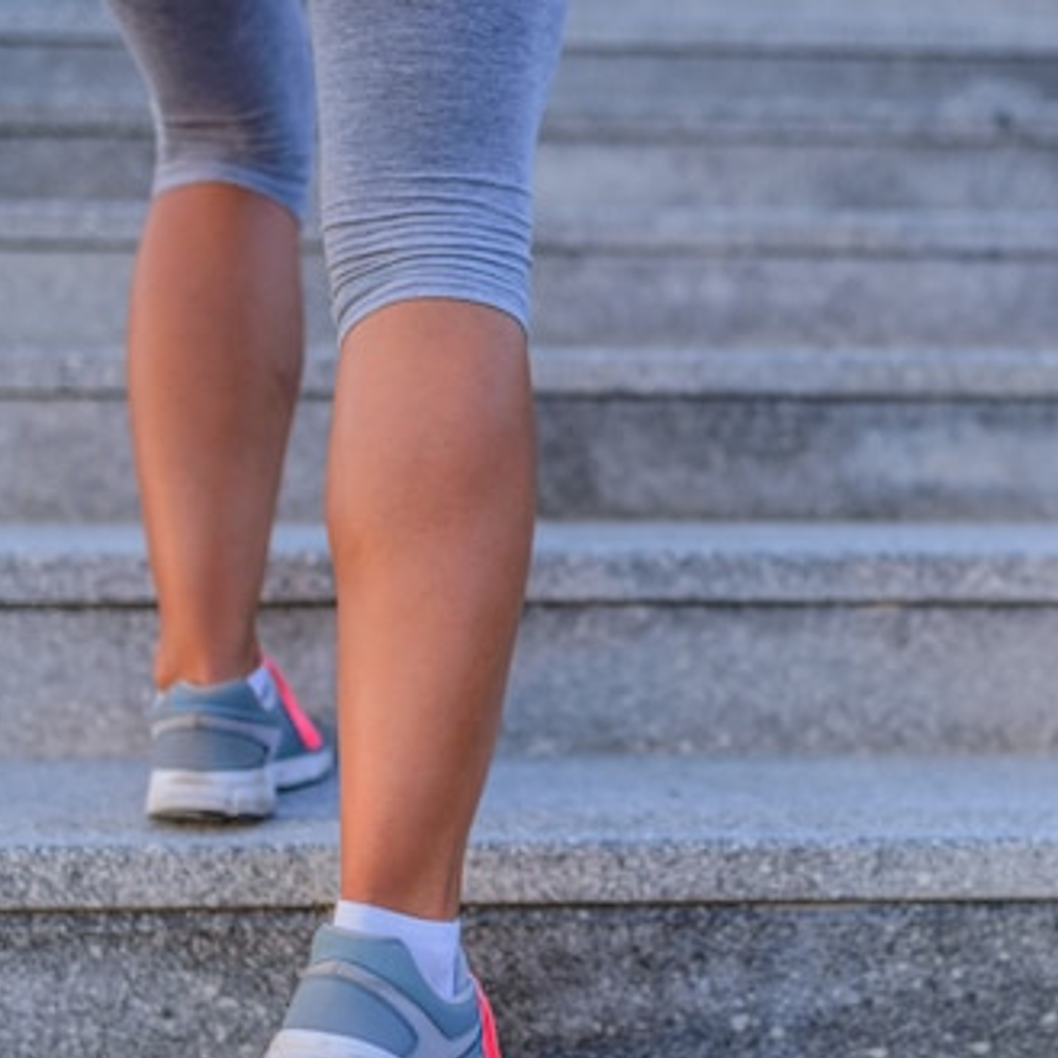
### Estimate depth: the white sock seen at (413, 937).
The white sock seen at (413, 937) sits about 137.0 centimetres away.

